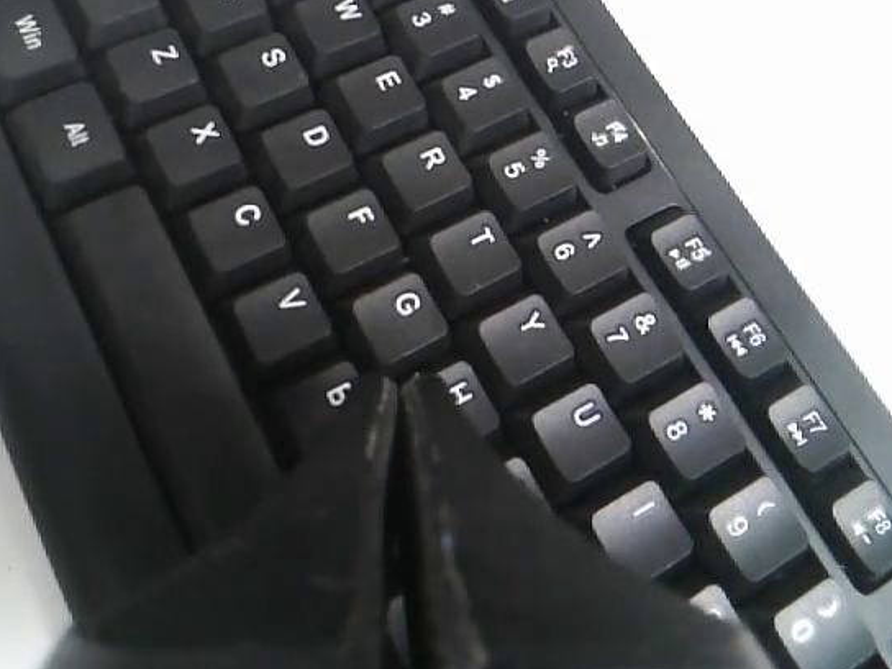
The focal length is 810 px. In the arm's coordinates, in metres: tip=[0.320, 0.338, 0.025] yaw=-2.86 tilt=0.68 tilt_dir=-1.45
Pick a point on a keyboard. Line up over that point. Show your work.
Keyboard: pixel (254, 148)
Spot straight below the gripper: (380, 481)
Offset right in the image ≈ -0.025 m
Offset up in the image ≈ 0.061 m
Image right, in the arm's axes = (cos(yaw), sin(yaw)) = (cos(-2.86), sin(-2.86)) = (-0.961, -0.278)
Image up, in the arm's axes = (-sin(yaw), cos(yaw)) = (0.278, -0.961)
Move = offset right × image right + offset up × image up = -0.025 × (-0.961, -0.278) + 0.061 × (0.278, -0.961) = (0.041, -0.052) m
New position = tip + move = (0.320, 0.338) + (0.041, -0.052) = (0.361, 0.286) m
Length of the move = √(0.041² + (-0.052)²) = 0.066 m
Lined up before the move (within 0.02 m)? 0.066 ≥ 0.02, so no
